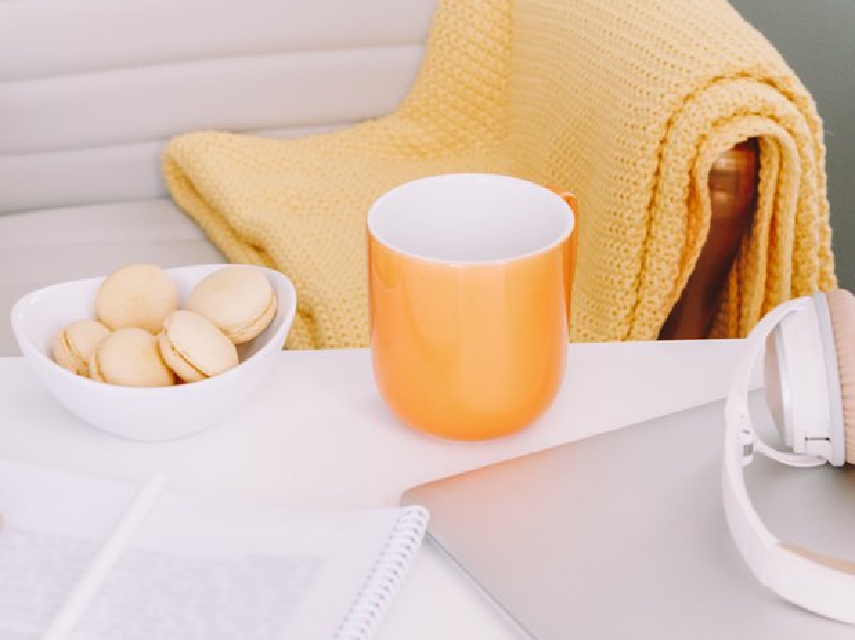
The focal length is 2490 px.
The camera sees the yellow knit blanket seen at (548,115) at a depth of 159 centimeters.
